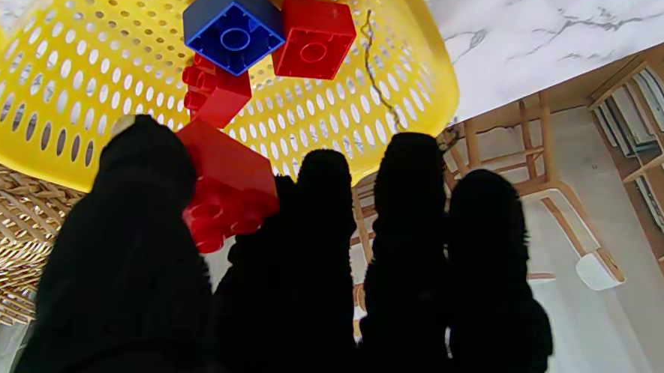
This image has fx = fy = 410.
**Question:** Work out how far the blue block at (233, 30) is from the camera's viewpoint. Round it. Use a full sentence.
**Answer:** The blue block at (233, 30) lies at roughly 0.17 meters from the camera.

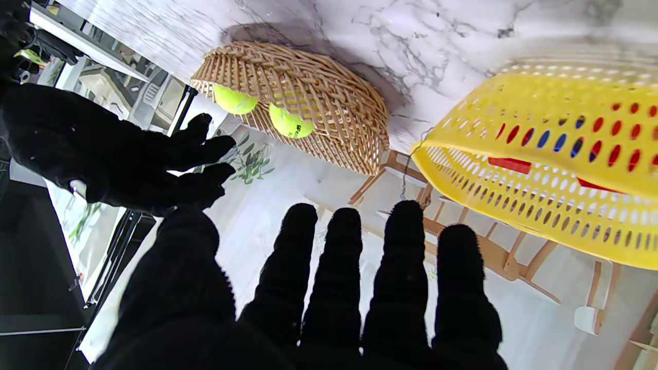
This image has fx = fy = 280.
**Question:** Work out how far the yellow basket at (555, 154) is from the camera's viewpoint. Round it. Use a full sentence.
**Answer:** The yellow basket at (555, 154) lies at roughly 0.13 meters from the camera.

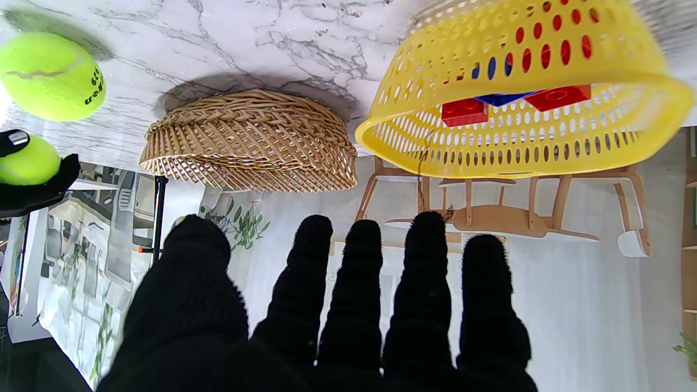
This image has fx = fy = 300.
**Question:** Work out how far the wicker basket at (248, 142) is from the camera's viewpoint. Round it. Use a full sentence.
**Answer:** The wicker basket at (248, 142) lies at roughly 0.27 meters from the camera.

